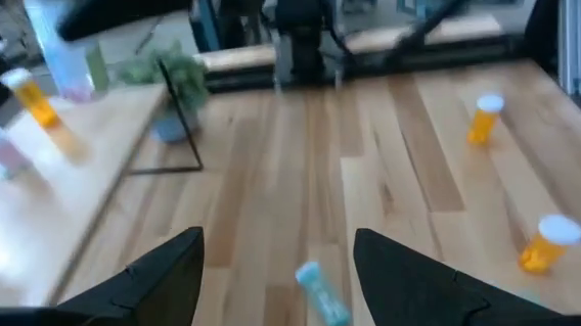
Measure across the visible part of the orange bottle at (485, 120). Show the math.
Real size ≈ 6.2 cm
Edge pixels: (479, 143), (492, 94)
Size in the image = √((492 − 479)² + (143 − 94)²) = 51 px
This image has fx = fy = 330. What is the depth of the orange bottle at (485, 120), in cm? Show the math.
Depth = focal length × real size ÷ size in the image = 330 × 6.2 ÷ 51 = 40.1 cm
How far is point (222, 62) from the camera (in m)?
0.70
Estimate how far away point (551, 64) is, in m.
0.50
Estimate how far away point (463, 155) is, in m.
0.42
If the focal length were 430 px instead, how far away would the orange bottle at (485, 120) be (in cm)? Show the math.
Depth = focal length × real size ÷ size in the image = 430 × 6.2 ÷ 51 = 52.3 cm
